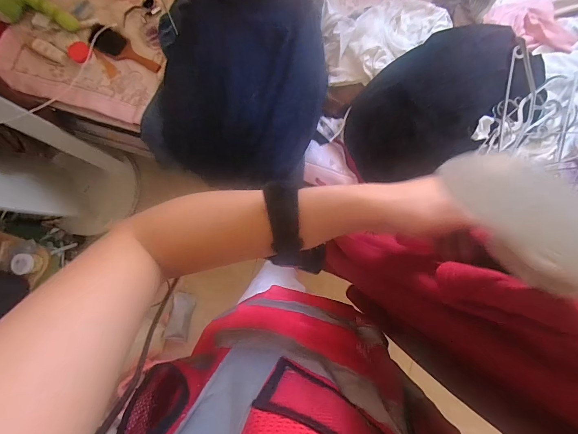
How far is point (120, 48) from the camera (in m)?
0.902
